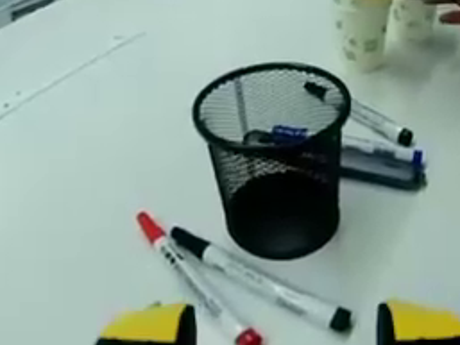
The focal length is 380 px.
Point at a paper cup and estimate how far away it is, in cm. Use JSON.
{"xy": [412, 15], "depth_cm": 47.9}
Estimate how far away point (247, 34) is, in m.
0.559
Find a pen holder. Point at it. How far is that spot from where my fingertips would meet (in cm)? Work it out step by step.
Where the fingertips would meet: pixel (278, 269), depth ≈ 12.4 cm
Pen holder: pixel (278, 188), depth ≈ 20.0 cm
Forward = object depth - fingertip depth = 20.0 - 12.4 = 7.6 cm
Right of the fingertips ≈ -0.1 cm
Down from the fingertips ≈ -1.6 cm
Total distance = sqrt(forward^2 + right^2 + down^2) = sqrt(7.6^2 + (-0.1)^2 + (-1.6)^2) = 7.8 cm
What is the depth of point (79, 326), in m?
0.194
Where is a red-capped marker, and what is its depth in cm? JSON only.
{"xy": [249, 342], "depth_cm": 18.2}
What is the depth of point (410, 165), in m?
0.289
